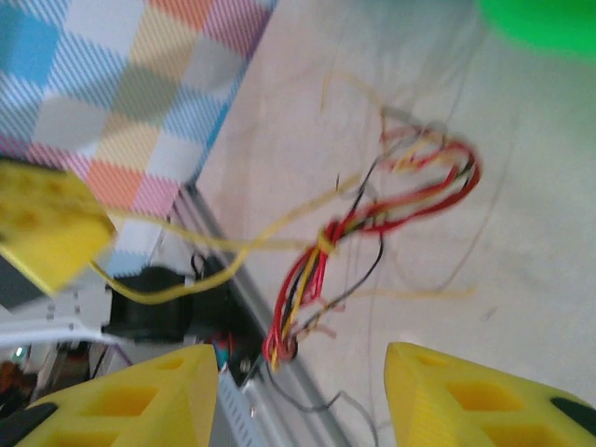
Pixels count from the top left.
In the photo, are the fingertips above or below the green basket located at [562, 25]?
Below.
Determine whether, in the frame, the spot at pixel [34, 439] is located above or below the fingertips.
Below.
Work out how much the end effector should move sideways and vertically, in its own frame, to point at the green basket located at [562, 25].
11.8 centimetres to the right, 8.1 centimetres up.
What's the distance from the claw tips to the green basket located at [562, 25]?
18.5 centimetres.
